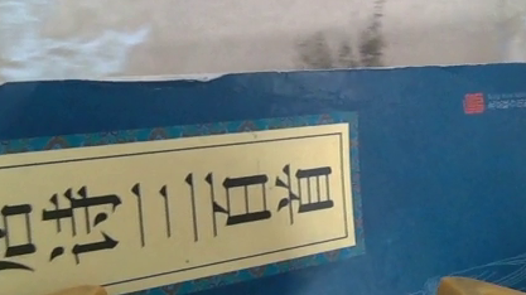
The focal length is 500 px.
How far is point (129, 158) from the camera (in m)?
0.10
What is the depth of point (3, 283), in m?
0.09
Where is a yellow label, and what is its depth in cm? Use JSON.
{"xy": [124, 208], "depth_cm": 9.9}
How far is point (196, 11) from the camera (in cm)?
12.2
